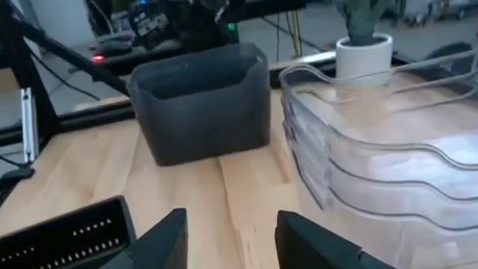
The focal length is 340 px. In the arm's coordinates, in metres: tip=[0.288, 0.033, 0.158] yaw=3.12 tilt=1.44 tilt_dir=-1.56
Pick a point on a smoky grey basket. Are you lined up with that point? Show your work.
Smoky grey basket: at (201, 104)
Spot straight below the gripper: below the picture
Offset right in the picture ≈ -0.030 m
Offset up in the picture ≈ 0.343 m
Picture right, in the arm's axes = (cos(yaw), sin(yaw)) = (cos(3.12), sin(3.12)) = (-1.000, 0.022)
Picture up, in the arm's axes = (-sin(yaw), cos(yaw)) = (-0.022, -1.000)
Move = offset right · picture right + offset up · picture up = -0.030 · (-1.000, 0.022) + 0.343 · (-0.022, -1.000) = (0.022, -0.344) m
Goal = tip + move = (0.288, 0.033) + (0.022, -0.344) = (0.310, -0.311) m
Length of the move = √(0.022² + (-0.344)²) = 0.345 m
Lined up (within 0.02 m)? 0.345 ≥ 0.02, so no
